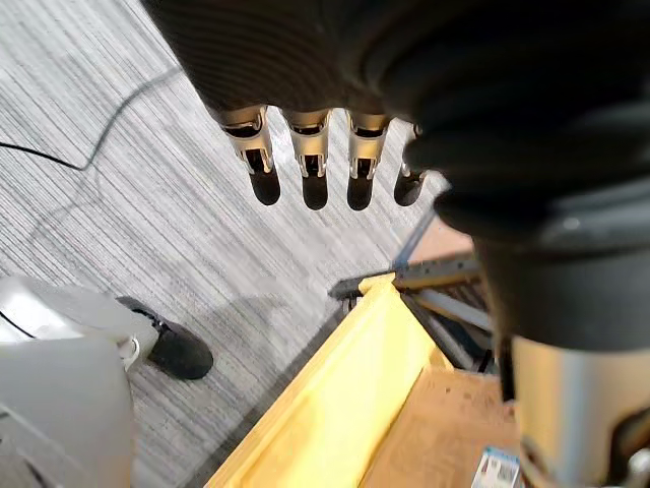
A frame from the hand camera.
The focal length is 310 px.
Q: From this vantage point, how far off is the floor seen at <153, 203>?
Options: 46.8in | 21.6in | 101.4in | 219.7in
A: 21.6in
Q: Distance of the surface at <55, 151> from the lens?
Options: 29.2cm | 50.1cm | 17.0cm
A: 50.1cm
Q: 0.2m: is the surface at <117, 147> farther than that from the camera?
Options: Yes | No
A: Yes
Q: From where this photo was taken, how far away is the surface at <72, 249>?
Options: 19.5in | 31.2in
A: 19.5in
